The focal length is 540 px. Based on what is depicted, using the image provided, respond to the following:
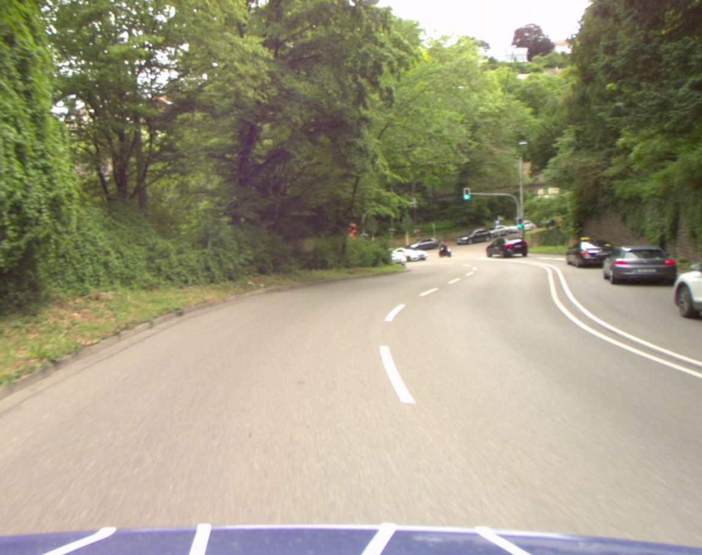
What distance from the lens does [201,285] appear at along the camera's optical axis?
50.2 ft

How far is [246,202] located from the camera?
892 inches

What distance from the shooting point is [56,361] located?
6.21 metres

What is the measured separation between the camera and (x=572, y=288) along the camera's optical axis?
21708 millimetres

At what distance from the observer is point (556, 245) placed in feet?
172

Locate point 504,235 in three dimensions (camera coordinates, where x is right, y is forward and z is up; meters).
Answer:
(18.99, 81.25, 5.80)

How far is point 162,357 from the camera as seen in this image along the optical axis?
7.63 meters

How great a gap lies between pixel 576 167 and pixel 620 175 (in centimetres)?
266

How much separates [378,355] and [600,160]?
1549 inches

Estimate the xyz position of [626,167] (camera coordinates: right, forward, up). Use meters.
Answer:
(16.51, 40.44, 7.15)

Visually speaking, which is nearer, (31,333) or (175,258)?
(31,333)

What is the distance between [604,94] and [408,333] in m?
40.3

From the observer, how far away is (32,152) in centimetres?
688

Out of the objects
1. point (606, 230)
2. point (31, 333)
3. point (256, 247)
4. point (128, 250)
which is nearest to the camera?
point (31, 333)

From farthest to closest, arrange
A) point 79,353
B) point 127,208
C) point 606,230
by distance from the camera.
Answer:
point 606,230
point 127,208
point 79,353

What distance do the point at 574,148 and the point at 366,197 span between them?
65.1 ft

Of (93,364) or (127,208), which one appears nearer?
(93,364)

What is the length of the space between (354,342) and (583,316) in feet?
23.5

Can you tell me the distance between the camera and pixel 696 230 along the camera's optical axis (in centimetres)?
2887

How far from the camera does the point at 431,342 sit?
992 cm

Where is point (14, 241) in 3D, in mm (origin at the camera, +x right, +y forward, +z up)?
(-4842, 6890, 497)

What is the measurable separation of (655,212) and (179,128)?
3013cm
